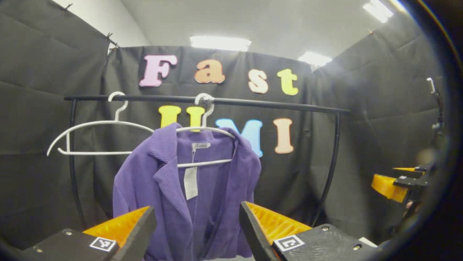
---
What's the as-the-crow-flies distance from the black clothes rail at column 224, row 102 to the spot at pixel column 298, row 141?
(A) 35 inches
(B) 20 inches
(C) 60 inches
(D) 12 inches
(A) 35 inches
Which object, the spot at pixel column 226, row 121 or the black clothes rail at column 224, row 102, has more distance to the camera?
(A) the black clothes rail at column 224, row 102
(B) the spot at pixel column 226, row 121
(B) the spot at pixel column 226, row 121
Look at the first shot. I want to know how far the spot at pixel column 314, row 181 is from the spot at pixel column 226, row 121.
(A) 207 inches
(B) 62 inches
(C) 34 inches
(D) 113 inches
(C) 34 inches
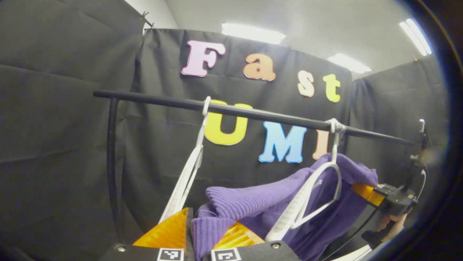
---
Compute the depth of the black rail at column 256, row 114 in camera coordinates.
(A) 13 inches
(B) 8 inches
(A) 13 inches
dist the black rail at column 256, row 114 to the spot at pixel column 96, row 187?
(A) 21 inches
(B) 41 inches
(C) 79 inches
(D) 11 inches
(B) 41 inches
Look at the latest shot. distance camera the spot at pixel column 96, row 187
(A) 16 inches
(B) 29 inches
(B) 29 inches
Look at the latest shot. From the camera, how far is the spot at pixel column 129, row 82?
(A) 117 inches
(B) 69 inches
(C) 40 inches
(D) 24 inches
(C) 40 inches
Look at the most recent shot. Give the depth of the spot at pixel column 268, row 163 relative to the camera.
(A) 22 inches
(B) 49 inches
(B) 49 inches
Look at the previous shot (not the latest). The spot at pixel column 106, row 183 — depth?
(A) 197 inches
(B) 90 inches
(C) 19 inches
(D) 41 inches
(D) 41 inches
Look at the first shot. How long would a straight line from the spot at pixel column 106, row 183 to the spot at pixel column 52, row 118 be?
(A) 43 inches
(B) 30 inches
(B) 30 inches
